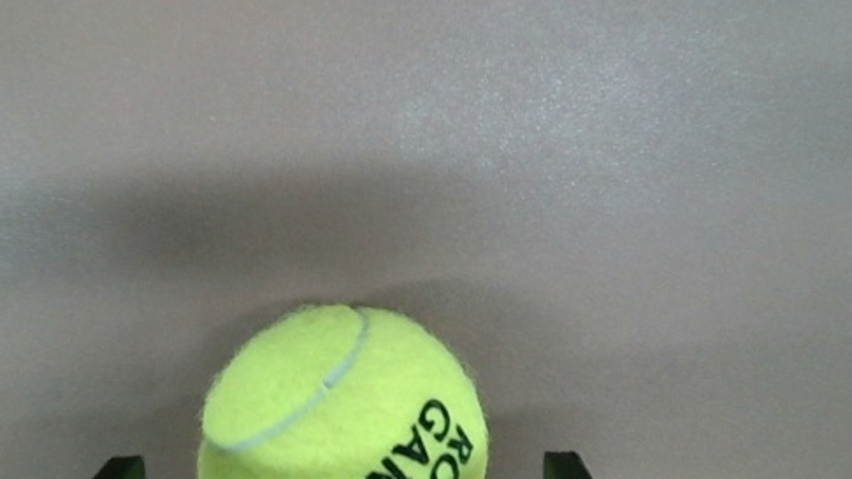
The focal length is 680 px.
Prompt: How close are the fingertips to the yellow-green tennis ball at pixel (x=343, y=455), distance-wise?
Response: The yellow-green tennis ball at pixel (x=343, y=455) is 3.3 centimeters away.

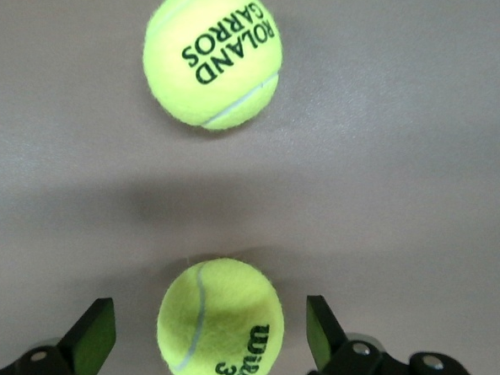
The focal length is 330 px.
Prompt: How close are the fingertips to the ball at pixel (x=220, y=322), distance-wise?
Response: The ball at pixel (x=220, y=322) is 1.9 centimeters away.

